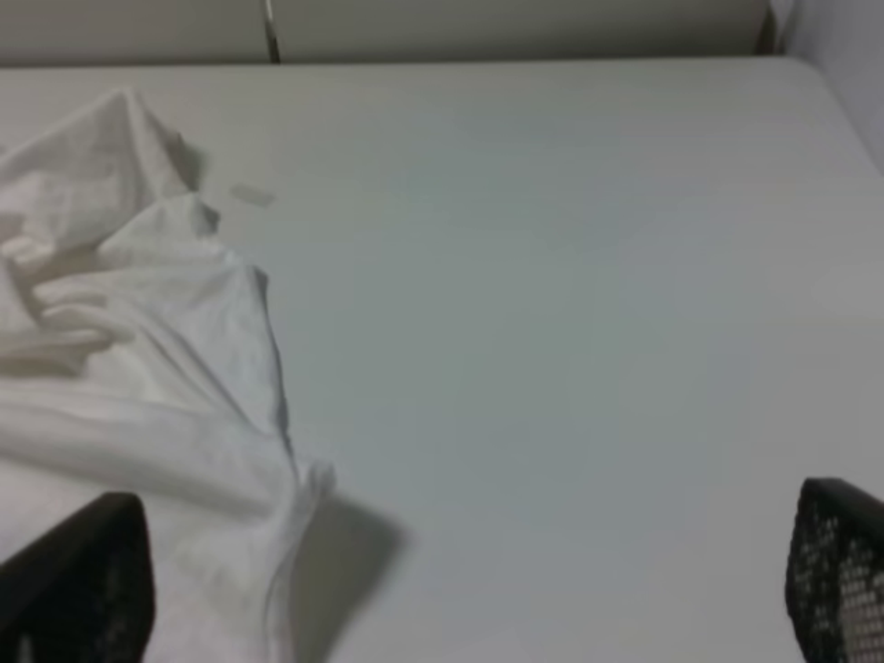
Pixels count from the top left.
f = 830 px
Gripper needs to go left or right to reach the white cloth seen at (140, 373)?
Left

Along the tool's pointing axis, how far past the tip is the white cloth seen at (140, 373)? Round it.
29 centimeters

